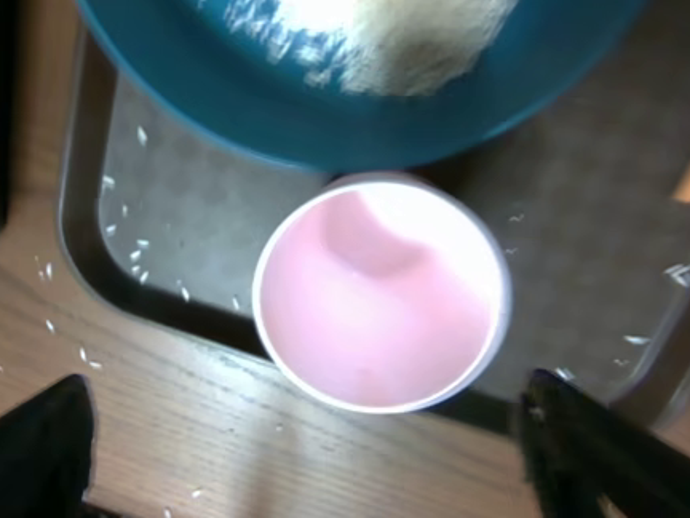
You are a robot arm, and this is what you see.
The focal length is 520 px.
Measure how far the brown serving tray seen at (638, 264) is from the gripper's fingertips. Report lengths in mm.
200 millimetres from the fingertips.
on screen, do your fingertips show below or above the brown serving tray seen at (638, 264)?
In the frame, the fingertips are below the brown serving tray seen at (638, 264).
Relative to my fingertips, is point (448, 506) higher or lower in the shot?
Point (448, 506) is lower in the shot.
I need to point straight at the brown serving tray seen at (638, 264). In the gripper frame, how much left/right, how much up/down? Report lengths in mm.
It's 149 millimetres to the right and 37 millimetres down in the gripper's frame.
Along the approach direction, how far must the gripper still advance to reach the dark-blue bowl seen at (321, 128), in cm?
13.2 centimetres from the fingertips.
